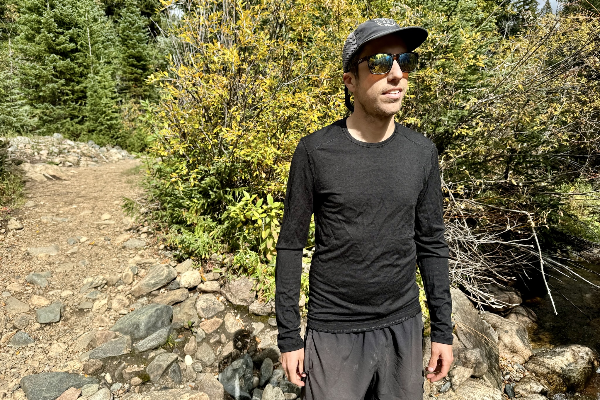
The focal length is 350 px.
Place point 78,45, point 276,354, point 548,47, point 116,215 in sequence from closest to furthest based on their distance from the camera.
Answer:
1. point 276,354
2. point 548,47
3. point 116,215
4. point 78,45

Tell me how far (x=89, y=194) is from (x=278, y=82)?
4.80m

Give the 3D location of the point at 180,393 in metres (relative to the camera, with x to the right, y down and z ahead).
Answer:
(-0.95, 1.54, 2.78)

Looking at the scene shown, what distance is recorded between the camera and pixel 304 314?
3.68 metres

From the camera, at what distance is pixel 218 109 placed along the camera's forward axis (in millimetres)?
4289

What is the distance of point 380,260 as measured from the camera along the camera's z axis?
1.56m

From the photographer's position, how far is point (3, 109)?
741 centimetres

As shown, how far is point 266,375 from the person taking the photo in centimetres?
310

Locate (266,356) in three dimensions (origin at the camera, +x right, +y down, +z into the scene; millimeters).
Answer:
(-313, 1481, 3291)

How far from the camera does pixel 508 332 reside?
4473 millimetres

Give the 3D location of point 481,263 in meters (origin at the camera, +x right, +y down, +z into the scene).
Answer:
(2.59, 0.91, 4.98)

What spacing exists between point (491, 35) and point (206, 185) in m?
4.97

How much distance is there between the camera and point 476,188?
5.26m

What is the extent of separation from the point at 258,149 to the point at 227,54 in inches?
40.7

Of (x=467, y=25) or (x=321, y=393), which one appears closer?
(x=321, y=393)

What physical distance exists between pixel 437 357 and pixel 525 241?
4.94 m

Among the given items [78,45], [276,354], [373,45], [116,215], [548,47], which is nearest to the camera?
[373,45]

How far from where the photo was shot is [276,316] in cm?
153

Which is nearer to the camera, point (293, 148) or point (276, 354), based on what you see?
point (276, 354)

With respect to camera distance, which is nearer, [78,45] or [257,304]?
[257,304]

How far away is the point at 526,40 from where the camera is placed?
488 cm

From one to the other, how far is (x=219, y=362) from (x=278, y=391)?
0.71 meters

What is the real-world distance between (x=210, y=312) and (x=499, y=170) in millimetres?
4549
